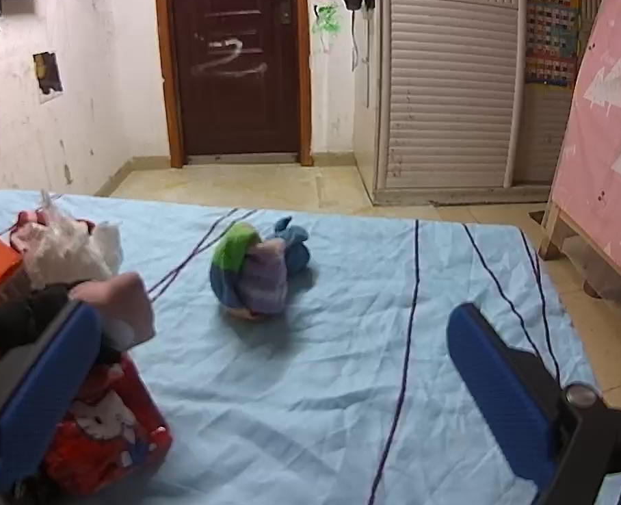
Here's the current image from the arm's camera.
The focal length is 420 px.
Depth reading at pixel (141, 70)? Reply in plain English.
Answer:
The distance between the lens and pixel (141, 70) is 226 cm.
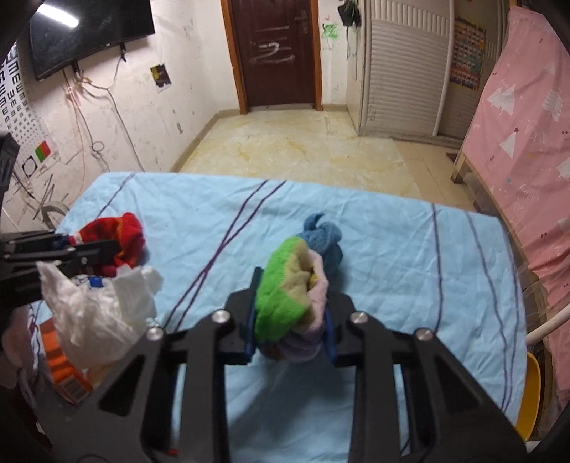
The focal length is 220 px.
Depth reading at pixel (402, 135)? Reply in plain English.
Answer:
The distance between the lens and pixel (402, 135) is 164 cm.
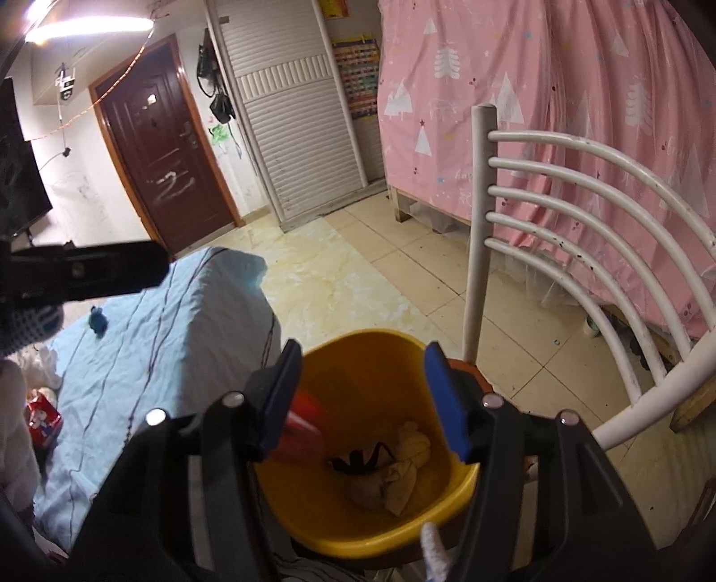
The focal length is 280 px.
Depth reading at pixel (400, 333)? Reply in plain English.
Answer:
The distance between the lens and pixel (400, 333) is 29 cm.
